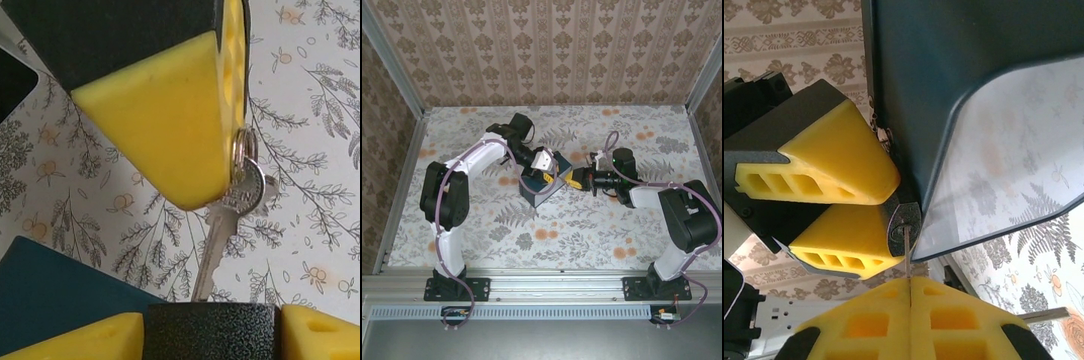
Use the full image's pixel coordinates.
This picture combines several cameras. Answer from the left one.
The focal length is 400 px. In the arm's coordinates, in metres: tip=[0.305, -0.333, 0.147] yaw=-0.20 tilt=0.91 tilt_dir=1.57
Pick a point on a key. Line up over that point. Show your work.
Key: at (222, 229)
Going straight down, the gripper lands at: (210, 328)
Offset right in the picture ≈ 0.004 m
Offset up in the picture ≈ 0.024 m
Picture right, in the arm's axes = (cos(yaw), sin(yaw)) = (cos(-0.20), sin(-0.20)) = (0.980, -0.199)
Picture up, in the arm's axes = (-sin(yaw), cos(yaw)) = (0.199, 0.980)
Move = offset right × picture right + offset up × picture up = 0.004 × (0.980, -0.199) + 0.024 × (0.199, 0.980) = (0.009, 0.023) m
New position = tip + move = (0.305, -0.333) + (0.009, 0.023) = (0.314, -0.310) m
Length of the move = √(0.009² + 0.023²) = 0.025 m
Lined up before moving (within 0.02 m)? 0.025 ≥ 0.02, so no
